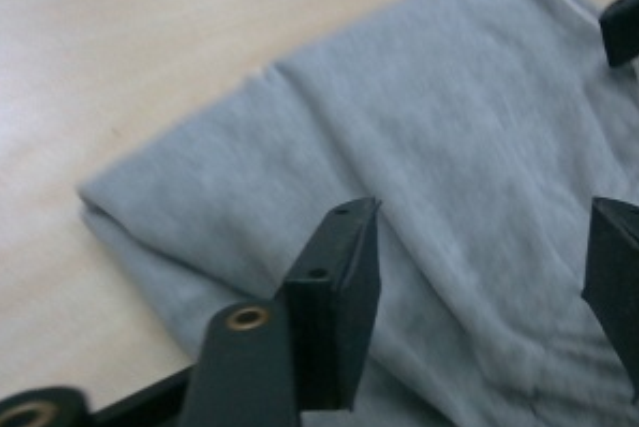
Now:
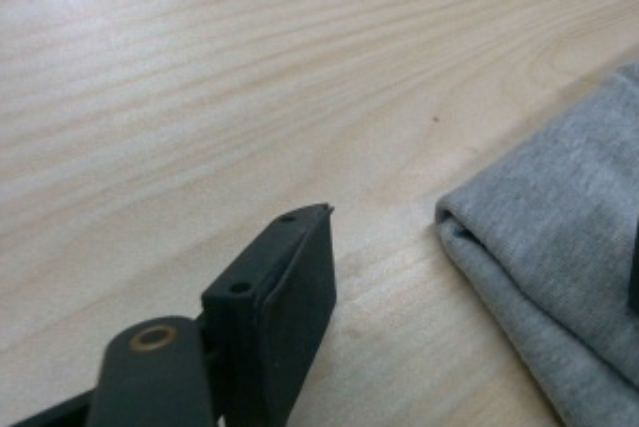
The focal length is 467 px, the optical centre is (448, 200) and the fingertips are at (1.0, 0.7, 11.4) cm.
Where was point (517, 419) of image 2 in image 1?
[143, 347]
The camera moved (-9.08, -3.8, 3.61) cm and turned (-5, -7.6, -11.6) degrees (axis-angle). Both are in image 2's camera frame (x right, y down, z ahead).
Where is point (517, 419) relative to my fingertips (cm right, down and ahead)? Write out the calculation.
In image 1: (143, 347)
Lens distortion: small
Corrected for the turn = (143, 347) rotated by (5, 7.6, 11.6) degrees = (212, 242)
Shift in x = 212 - 517 = -305 px
Pixels from centre = 212 - 448 = -236 px
Depth = (focal length × move right - pixels from centre × move ahead) / shift = (467 × (-9.08) - (-236) × 3.61) / (-305) = (-4240.36 - (-851.96)) / (-305) = -3388.4 / (-305) = 11.1 cm
Right of the camera = (x - centre x) × depth / focal length = (517 - 448) × 11.1 / 467 = 1.6 cm
Down from the camera = (y - centre y) × depth / focal length = (419 - 200) × 11.1 / 467 = 5.2 cm
From the fingertips = (right, down, depth) - fingertips = (1.6, 5.2, 11.1) - (1.0, 0.7, 11.4) = (0.6, 4.5, -0.3) cm
Would the fingertips close on that exact spot? no
